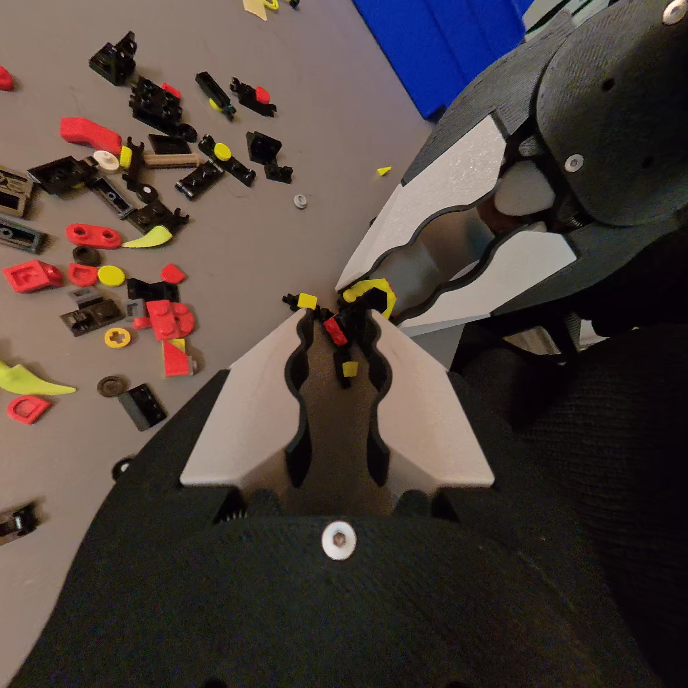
Point (12,608) further away than point (600,412)? (Y/N)

N.

distance camera point (363,198)

22.5 cm.

Depth estimate for point (487,109), please.

11.4 cm.

how far away is point (600,412) from point (487,109)

18.6 cm.

